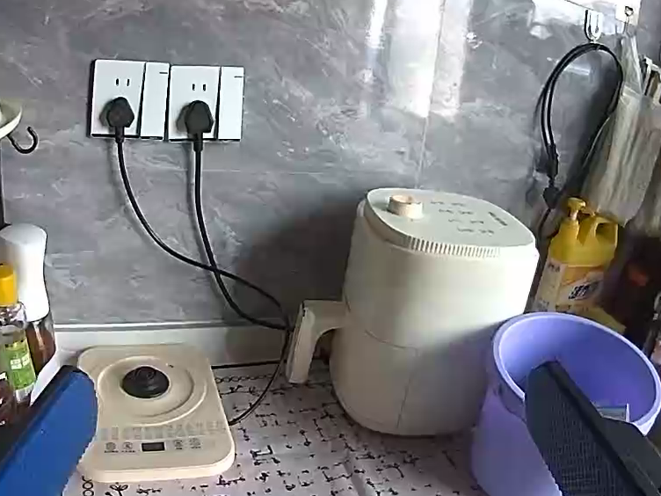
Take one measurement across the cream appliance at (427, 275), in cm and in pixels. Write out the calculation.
Real size: about 31.2 cm
Opposite edges: (361, 424), (464, 195)
Size in pixels = sqrt((464 - 361)^2 + (424 - 195)^2) = 251 px
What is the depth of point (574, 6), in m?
0.739
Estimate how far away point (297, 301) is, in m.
0.758
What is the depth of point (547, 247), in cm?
87.6
